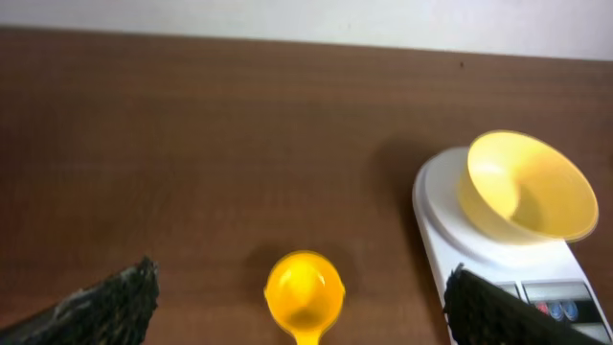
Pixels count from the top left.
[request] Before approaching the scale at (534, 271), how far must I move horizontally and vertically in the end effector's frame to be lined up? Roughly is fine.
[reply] It's 9 inches to the right and 6 inches down in the gripper's frame.
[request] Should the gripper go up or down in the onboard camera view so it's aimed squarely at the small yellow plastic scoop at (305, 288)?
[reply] The gripper should go down.
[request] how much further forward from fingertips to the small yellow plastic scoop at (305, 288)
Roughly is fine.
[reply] Still 5 inches.
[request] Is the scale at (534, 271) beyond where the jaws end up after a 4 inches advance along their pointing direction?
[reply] Yes
